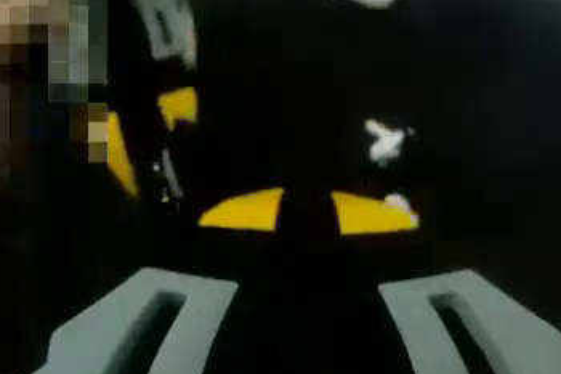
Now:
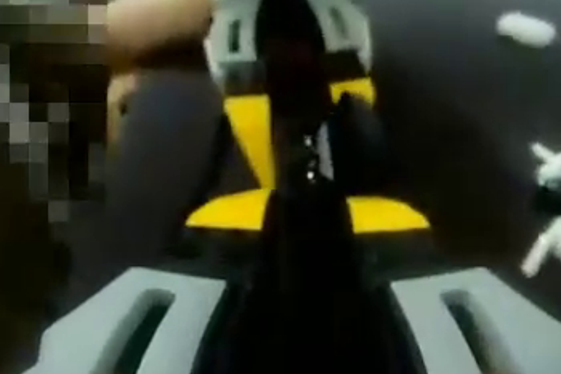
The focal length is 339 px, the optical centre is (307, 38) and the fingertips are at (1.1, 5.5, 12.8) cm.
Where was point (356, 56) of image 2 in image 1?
[181, 60]
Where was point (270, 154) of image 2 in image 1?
[131, 174]
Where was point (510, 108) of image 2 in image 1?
[347, 81]
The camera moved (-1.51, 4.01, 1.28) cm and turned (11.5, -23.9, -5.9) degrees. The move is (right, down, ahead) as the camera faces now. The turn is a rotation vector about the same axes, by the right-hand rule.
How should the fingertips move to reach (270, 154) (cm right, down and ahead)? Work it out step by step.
Same point in image 1: (131, 174)
Lens distortion: too large to triangulate
Depth by eye ≈ 14.3 cm
Right of the camera ≈ -1.7 cm
Down from the camera ≈ 5.1 cm
Offset = (right, down, depth) - fingertips = (-1.7, 5.1, 14.3) - (1.1, 5.5, 12.8) = (-2.8, -0.4, 1.5) cm
Would closing now pinch that exact spot? no
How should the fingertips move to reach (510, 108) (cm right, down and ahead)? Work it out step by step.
Same point in image 1: (347, 81)
Lens distortion: too large to triangulate
Depth by eye ≈ 19.2 cm
Right of the camera ≈ 13.4 cm
Down from the camera ≈ 4.6 cm
Offset = (right, down, depth) - fingertips = (13.4, 4.6, 19.2) - (1.1, 5.5, 12.8) = (12.3, -0.9, 6.4) cm
Would closing now pinch that exact spot? no
